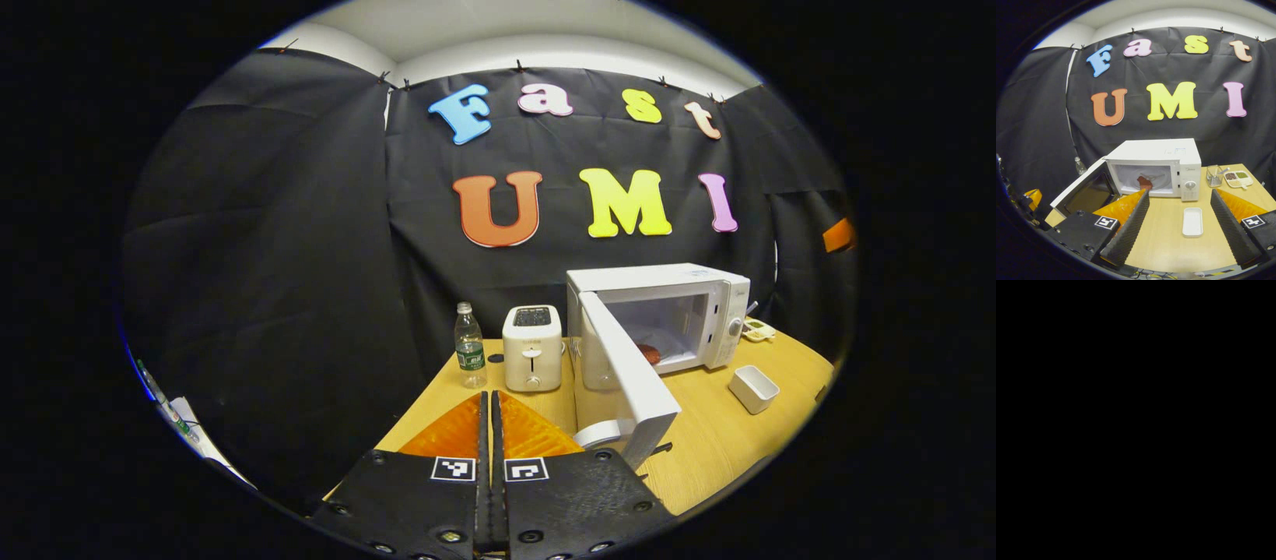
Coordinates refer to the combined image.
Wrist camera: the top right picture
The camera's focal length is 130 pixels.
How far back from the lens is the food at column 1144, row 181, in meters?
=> About 0.648 m
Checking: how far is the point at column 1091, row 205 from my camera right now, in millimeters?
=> About 429 mm
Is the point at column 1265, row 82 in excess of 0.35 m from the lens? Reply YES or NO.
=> YES
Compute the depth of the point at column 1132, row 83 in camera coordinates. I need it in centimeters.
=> About 88.0 cm
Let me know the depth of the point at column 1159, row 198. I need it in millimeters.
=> About 566 mm
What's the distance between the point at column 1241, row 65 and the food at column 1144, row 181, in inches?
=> About 46.3 in
